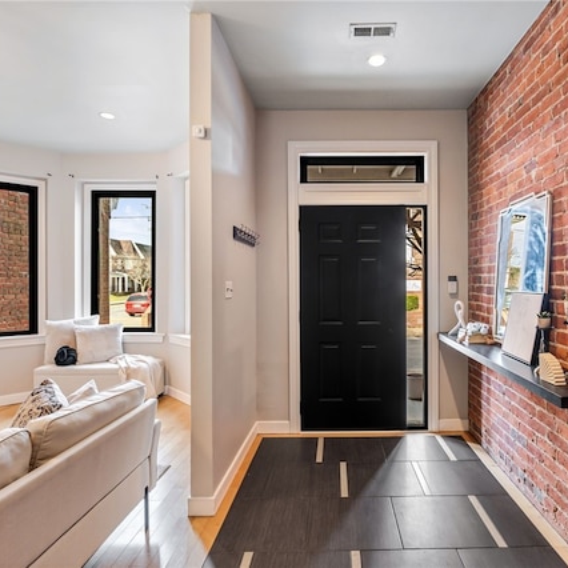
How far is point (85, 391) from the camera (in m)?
2.074
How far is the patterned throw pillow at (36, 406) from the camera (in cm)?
184.9
